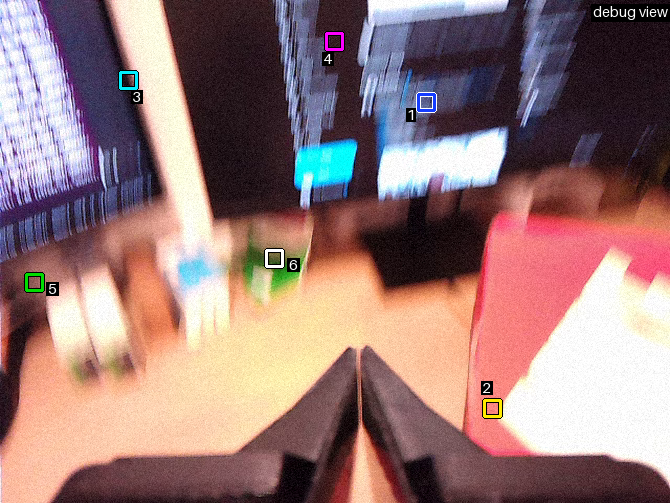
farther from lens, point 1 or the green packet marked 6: green packet marked 6
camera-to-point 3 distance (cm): 47
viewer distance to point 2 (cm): 29
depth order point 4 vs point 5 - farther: point 5
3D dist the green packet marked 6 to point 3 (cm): 26
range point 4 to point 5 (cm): 43
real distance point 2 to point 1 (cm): 33
